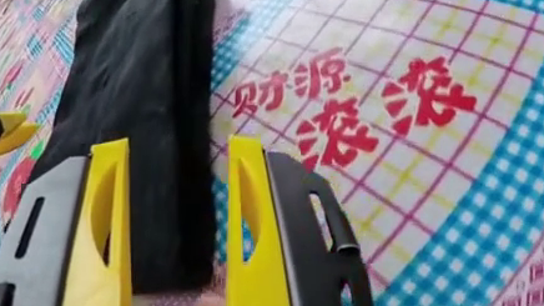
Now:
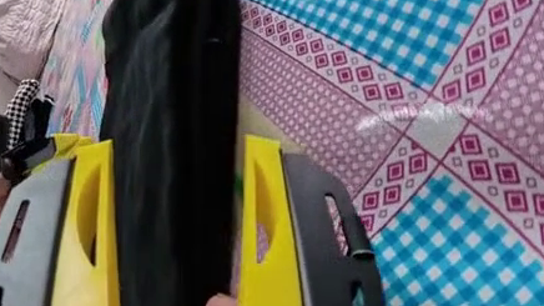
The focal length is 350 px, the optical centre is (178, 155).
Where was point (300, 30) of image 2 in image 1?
hidden
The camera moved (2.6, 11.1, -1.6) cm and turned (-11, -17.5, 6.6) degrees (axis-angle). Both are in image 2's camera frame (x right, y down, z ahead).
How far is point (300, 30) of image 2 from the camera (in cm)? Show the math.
In image 1: hidden, so can't triangulate
Depth by eye ≈ 20.7 cm
